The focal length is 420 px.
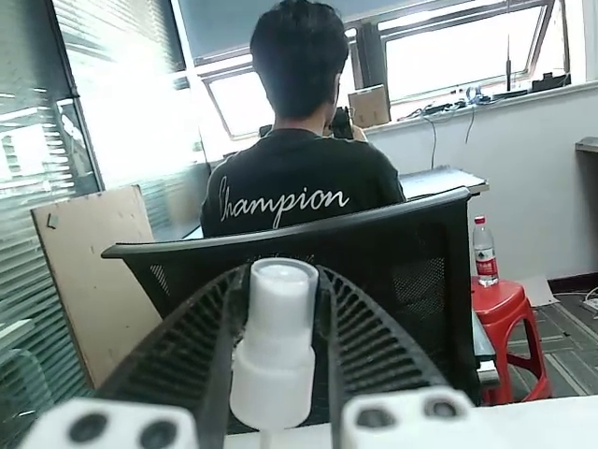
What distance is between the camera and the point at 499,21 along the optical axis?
6.332ft

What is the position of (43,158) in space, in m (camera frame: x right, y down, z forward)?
(-0.721, -0.181, 1.153)

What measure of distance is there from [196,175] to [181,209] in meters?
0.257

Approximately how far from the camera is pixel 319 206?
0.725 m

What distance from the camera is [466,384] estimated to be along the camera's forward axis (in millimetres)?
620

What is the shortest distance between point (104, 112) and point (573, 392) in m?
1.852

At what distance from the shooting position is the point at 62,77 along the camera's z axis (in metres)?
1.290

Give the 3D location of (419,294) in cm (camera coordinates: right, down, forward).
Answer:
(15.2, 9.5, 57.8)

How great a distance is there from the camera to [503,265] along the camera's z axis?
2019mm

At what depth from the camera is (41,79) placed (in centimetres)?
120.7

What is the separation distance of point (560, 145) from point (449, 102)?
52.5cm

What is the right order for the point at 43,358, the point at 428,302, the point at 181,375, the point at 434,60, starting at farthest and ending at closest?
the point at 434,60 > the point at 43,358 > the point at 428,302 > the point at 181,375

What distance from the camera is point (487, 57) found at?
6.530 ft

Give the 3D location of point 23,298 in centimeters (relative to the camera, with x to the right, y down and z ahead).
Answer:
(-68.2, 17.7, 101.4)

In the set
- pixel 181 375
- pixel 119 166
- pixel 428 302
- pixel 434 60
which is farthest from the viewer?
pixel 434 60

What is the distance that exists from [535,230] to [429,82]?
2.830ft

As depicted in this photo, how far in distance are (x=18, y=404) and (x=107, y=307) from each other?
0.301 meters

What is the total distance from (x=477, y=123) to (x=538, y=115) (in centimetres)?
26.2

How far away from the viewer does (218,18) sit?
2.074 m

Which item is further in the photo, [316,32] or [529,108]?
[529,108]

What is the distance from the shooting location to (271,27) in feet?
2.407

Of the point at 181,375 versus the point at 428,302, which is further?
the point at 428,302

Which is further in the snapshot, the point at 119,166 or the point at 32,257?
the point at 119,166
